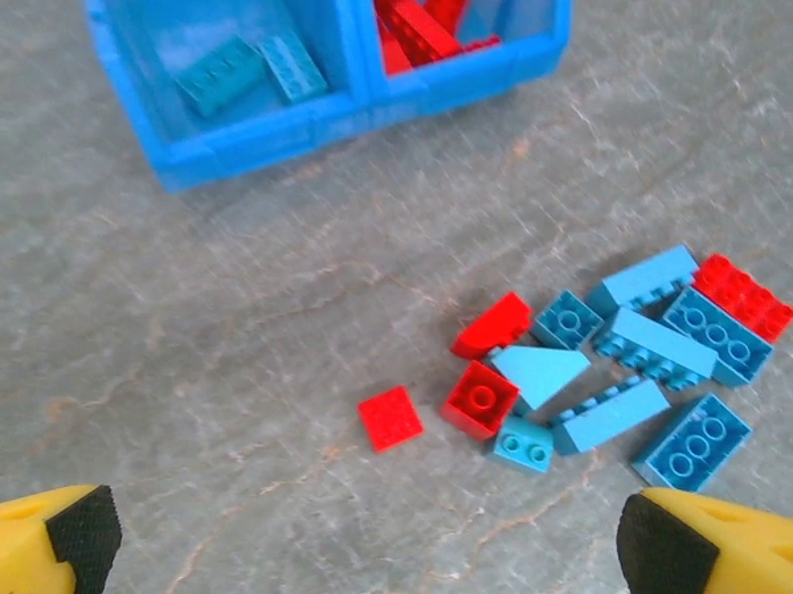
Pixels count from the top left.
**For someone behind the camera facing the same way, is the lego at (706, 433) on their right-hand side?**
yes

**Assuming grippers parked at each side edge of the image and the closer one picks things up, will the left gripper pick up the light blue brick at (648, 347)?**
no

**From the camera's view, which side of the gripper is the light blue brick at (648, 347) not on, left or right?**
left

